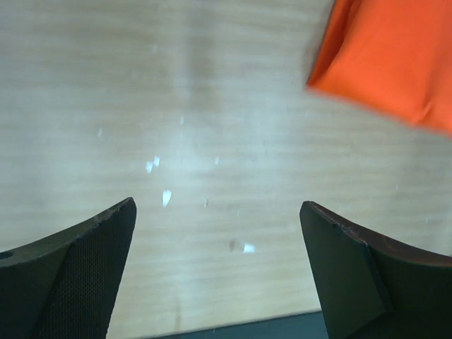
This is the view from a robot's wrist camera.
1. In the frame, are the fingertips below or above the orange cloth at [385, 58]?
The fingertips appear below the orange cloth at [385, 58] in the frame.
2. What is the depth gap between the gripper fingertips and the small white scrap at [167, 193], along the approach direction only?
99 mm or so.
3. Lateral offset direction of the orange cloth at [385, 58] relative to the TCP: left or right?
Right.
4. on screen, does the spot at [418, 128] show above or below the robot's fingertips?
In the image, the spot at [418, 128] is above the robot's fingertips.
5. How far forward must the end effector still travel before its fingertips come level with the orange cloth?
182 mm ahead.
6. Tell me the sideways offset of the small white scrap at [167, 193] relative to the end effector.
Approximately 63 mm to the left.
